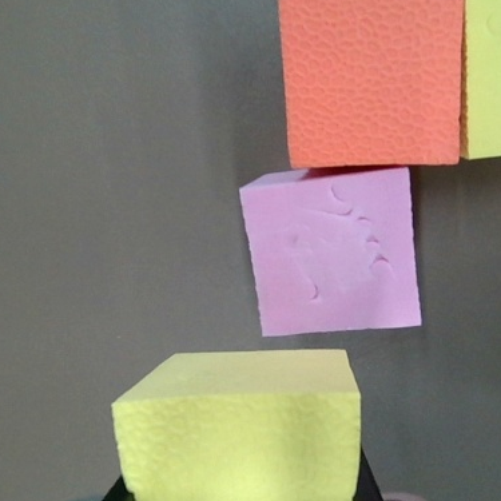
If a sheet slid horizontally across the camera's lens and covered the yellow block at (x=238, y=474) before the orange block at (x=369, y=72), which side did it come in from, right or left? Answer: left
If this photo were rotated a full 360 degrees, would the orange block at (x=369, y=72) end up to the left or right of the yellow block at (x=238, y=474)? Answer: right
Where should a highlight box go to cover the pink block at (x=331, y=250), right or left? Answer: right
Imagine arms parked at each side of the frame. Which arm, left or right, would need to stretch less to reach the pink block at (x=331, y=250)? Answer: right
